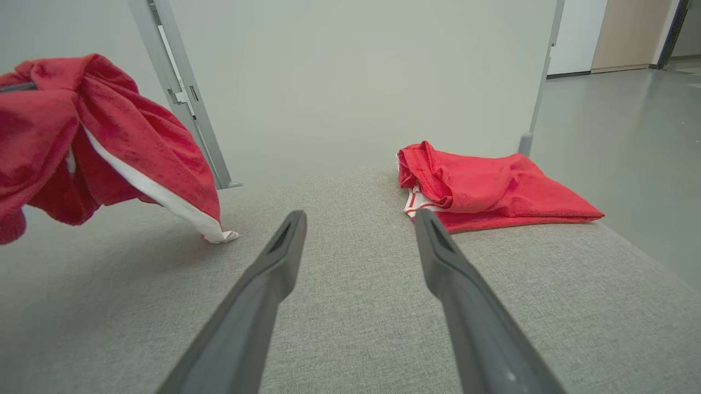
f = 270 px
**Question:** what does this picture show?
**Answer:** two pieces of red and white fabric, one folded on a grey textured surface and one hanging at the left, seen from between two dark gripper fingers.

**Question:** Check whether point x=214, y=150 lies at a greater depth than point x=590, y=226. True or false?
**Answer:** True

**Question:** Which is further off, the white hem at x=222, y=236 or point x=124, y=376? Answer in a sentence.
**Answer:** Between point x=124, y=376 and the white hem at x=222, y=236, the one that lies farther from the camera is the white hem at x=222, y=236.

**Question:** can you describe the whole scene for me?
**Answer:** a pair of dark gripper fingers points out over a grey, fabric-like surface with a pale panel standing behind it. a folded red cloth with some white on it lies on the right, while another red cloth with a white stripe hangs down on the left. past the panel on the right there's a shiny grey floor and part of a wall.

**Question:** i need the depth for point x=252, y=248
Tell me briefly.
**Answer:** The depth of point x=252, y=248 is 29.6 cm.

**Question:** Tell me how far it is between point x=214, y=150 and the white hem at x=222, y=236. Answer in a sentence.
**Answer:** A string stretched from point x=214, y=150 to the white hem at x=222, y=236 would measure 51.5 cm.

